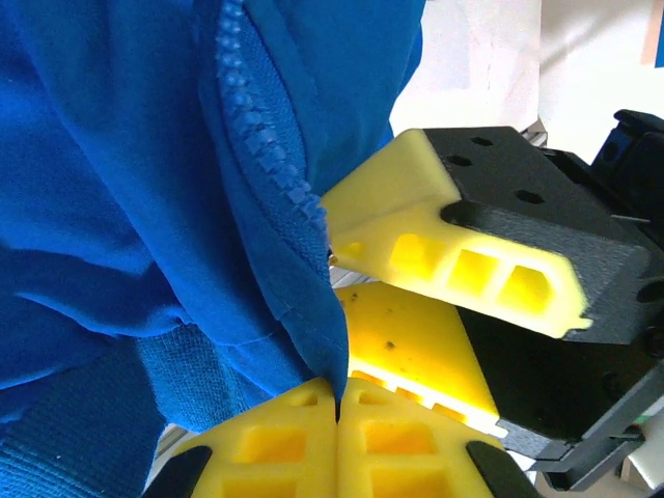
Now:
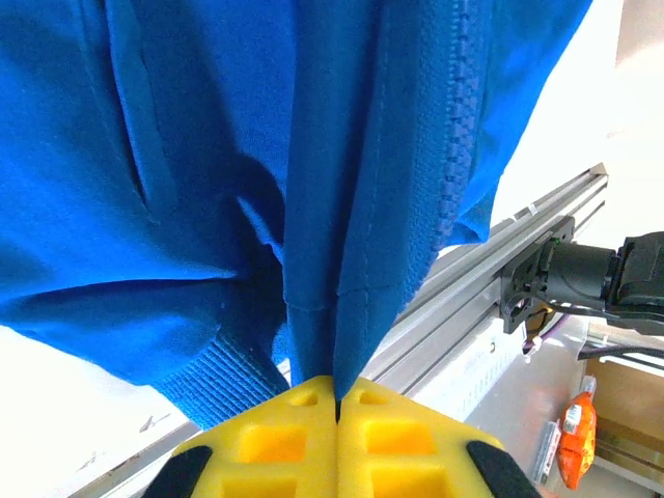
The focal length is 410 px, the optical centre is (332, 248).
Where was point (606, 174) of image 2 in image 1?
[545, 132]
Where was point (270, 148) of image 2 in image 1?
[48, 237]
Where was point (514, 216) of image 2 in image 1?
hidden
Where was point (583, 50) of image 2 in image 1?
[499, 17]
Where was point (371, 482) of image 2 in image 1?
on the gripper
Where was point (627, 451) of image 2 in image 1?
hidden
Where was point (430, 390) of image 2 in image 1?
hidden
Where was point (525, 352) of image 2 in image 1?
hidden
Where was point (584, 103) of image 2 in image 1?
[507, 70]
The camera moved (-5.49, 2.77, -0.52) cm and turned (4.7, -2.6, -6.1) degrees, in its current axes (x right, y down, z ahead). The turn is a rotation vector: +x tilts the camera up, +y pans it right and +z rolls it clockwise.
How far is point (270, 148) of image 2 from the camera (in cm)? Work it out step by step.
Match in image 1: (48, 237)
Lens distortion: small
Without the rotation = (48, 237) rotated by (-4.7, 2.6, 6.1) degrees = (76, 242)
Shift in x = 76 − 270 = -194 px
Pixels from centre = 76 − 332 = -256 px
Depth = (focal length × move right − pixels from centre × move ahead) ÷ shift = (410 × (-5.49) − (-256) × (-0.52)) ÷ (-194) = (-2250.9 − 133.12) ÷ (-194) = -2384.02 ÷ (-194) = 12.3 cm
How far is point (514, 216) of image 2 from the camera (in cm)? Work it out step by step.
Match in image 1: hidden, so can't triangulate
Depth ≈ 37.4 cm
